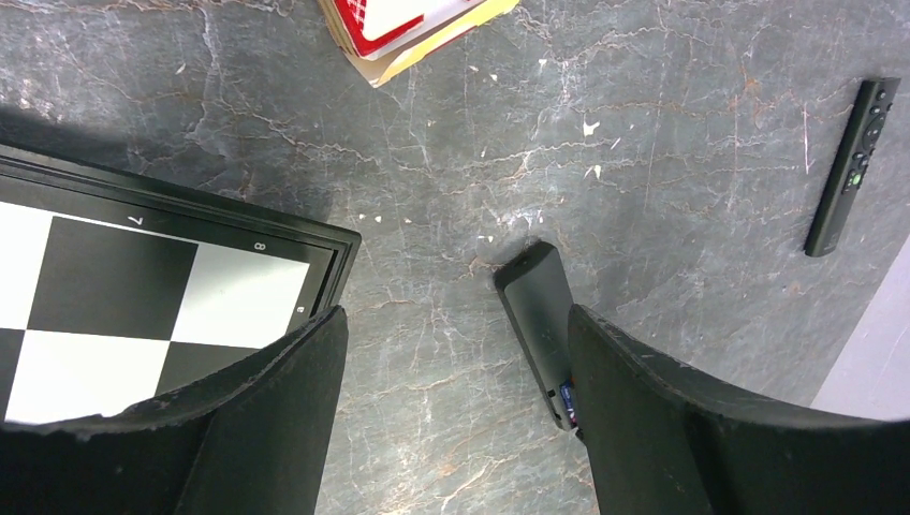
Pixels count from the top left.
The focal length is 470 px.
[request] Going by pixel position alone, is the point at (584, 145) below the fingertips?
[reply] No.
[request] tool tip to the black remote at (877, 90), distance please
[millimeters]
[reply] About 408 mm straight-line.
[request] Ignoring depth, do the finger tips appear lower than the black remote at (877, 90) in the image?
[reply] Yes.
